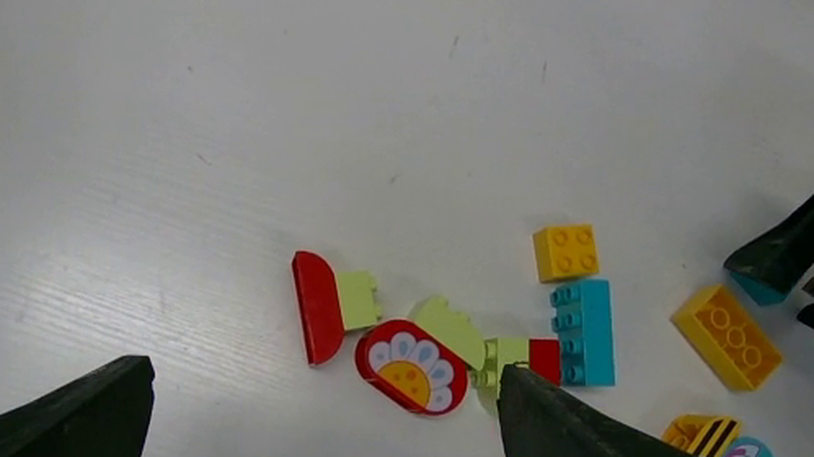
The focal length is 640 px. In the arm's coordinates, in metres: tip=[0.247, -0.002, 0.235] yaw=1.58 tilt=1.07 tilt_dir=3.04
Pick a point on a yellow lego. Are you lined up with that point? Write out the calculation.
Yellow lego: pixel (712, 322)
Going straight down, the gripper lands at: (263, 401)
Error right in the image ≈ 0.277 m
Error up in the image ≈ 0.051 m
Image right, in the arm's axes = (cos(yaw), sin(yaw)) = (cos(1.58), sin(1.58)) = (-0.009, 1.000)
Image up, in the arm's axes = (-sin(yaw), cos(yaw)) = (-1.000, -0.009)
Move = error right × image right + error up × image up = 0.277 × (-0.009, 1.000) + 0.051 × (-1.000, -0.009) = (-0.053, 0.277) m
New position = tip + move = (0.247, -0.002) + (-0.053, 0.277) = (0.194, 0.275) m
Distance to move = √((-0.053)² + 0.277²) = 0.282 m
Lined up (within 0.02 m)? 0.282 ≥ 0.02, so no
